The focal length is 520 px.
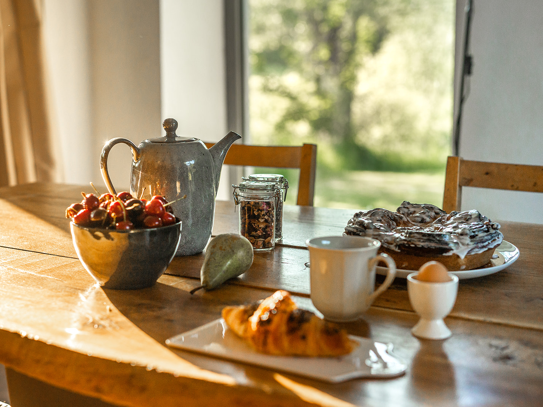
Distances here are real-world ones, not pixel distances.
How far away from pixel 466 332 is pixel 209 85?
2.31m

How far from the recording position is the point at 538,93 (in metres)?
2.18

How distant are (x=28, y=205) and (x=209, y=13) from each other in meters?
1.63

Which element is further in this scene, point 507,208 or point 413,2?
point 413,2

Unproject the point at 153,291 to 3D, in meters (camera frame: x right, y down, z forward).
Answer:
(-0.17, 0.13, 0.75)

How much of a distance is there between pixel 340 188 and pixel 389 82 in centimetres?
98

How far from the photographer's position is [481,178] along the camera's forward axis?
4.41ft

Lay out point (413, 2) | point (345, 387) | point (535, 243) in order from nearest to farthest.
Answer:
point (345, 387), point (535, 243), point (413, 2)

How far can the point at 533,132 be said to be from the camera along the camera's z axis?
7.26ft

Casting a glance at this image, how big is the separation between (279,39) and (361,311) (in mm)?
3874

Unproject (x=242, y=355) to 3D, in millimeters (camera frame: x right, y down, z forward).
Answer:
(-30, 157, 532)

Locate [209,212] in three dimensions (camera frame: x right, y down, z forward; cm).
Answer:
(-11, 2, 94)

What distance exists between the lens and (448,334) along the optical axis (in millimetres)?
585

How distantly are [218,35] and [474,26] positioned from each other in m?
1.28

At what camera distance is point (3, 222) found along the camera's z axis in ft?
3.94

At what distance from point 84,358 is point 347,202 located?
3.90 m

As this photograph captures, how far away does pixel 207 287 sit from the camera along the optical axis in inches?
29.3

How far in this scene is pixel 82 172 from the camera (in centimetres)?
267

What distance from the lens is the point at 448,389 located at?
18.5 inches

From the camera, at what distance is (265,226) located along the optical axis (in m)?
0.96

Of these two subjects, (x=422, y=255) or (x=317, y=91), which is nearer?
(x=422, y=255)

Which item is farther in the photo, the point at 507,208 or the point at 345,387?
the point at 507,208

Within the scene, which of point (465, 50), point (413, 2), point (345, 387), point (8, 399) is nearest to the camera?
point (345, 387)
